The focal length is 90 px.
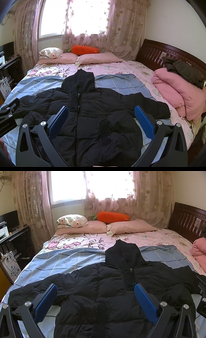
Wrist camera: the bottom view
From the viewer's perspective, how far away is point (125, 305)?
30.4 centimetres

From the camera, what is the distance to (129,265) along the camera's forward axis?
0.529 meters

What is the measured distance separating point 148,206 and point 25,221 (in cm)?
217.0

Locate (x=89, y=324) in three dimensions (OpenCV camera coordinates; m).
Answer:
(-0.041, 0.240, 0.250)

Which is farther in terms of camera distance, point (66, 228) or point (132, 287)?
point (66, 228)

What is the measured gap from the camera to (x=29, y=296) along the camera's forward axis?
0.289m

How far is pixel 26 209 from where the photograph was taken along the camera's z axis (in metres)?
1.059

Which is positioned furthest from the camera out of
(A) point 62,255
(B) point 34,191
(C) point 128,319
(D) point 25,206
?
(D) point 25,206

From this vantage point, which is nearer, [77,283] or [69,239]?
[77,283]

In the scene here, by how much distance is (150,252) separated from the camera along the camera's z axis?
69.7cm

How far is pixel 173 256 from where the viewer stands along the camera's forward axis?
2.057ft

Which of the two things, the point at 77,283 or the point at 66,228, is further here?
the point at 66,228

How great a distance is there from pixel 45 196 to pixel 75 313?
1.608 m

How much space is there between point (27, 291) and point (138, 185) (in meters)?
1.727

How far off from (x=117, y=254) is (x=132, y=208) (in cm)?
104.5

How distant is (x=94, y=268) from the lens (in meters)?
0.494

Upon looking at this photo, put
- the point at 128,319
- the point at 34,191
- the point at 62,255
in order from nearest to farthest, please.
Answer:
the point at 128,319 < the point at 62,255 < the point at 34,191

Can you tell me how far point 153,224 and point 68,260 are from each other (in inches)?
56.74

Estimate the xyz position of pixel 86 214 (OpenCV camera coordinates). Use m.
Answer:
(-0.239, -0.602, 1.291)

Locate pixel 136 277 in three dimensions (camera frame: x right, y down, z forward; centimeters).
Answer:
(17.7, 11.8, 45.2)

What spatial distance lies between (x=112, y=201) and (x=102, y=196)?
0.548ft

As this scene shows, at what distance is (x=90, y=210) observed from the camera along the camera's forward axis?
126.8 centimetres

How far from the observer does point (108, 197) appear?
118.9 cm
